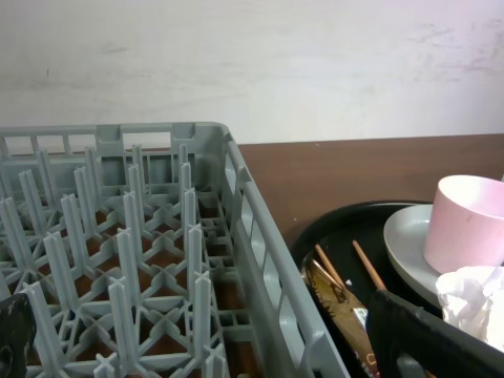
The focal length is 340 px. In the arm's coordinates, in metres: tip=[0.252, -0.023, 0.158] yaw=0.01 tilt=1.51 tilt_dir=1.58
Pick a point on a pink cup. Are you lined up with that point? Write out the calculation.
Pink cup: pixel (474, 221)
Where the gripper would land if it went straight down: below the image
Error right in the image ≈ 0.231 m
Error up in the image ≈ 0.170 m
Image right, in the arm's axes = (cos(yaw), sin(yaw)) = (cos(0.01), sin(0.01)) = (1.000, 0.010)
Image up, in the arm's axes = (-sin(yaw), cos(yaw)) = (-0.010, 1.000)
Move = error right · image right + error up · image up = 0.231 · (1.000, 0.010) + 0.170 · (-0.010, 1.000) = (0.229, 0.172) m
Target = tip + move = (0.252, -0.023) + (0.229, 0.172) = (0.481, 0.149) m
Length of the move = √(0.229² + 0.172²) = 0.286 m
Lined up (within 0.02 m)? 0.286 ≥ 0.02, so no
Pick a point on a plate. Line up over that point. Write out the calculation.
Plate: pixel (406, 226)
Where the gripper would land if it went straight down: below the image
Error right in the image ≈ 0.236 m
Error up in the image ≈ 0.251 m
Image right, in the arm's axes = (cos(yaw), sin(yaw)) = (cos(0.01), sin(0.01)) = (1.000, 0.010)
Image up, in the arm's axes = (-sin(yaw), cos(yaw)) = (-0.010, 1.000)
Move = error right · image right + error up · image up = 0.236 · (1.000, 0.010) + 0.251 · (-0.010, 1.000) = (0.233, 0.253) m
Target = tip + move = (0.252, -0.023) + (0.233, 0.253) = (0.485, 0.230) m
Length of the move = √(0.233² + 0.253²) = 0.344 m
Lined up already (within 0.02 m)? 0.344 ≥ 0.02, so no
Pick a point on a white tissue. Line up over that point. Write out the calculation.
White tissue: pixel (488, 294)
Where the gripper would land if it went straight down: below the image
Error right in the image ≈ 0.217 m
Error up in the image ≈ 0.116 m
Image right, in the arm's axes = (cos(yaw), sin(yaw)) = (cos(0.01), sin(0.01)) = (1.000, 0.010)
Image up, in the arm's axes = (-sin(yaw), cos(yaw)) = (-0.010, 1.000)
Move = error right · image right + error up · image up = 0.217 · (1.000, 0.010) + 0.116 · (-0.010, 1.000) = (0.216, 0.118) m
Target = tip + move = (0.252, -0.023) + (0.216, 0.118) = (0.468, 0.095) m
Length of the move = √(0.216² + 0.118²) = 0.246 m
Lined up already (within 0.02 m)? 0.246 ≥ 0.02, so no
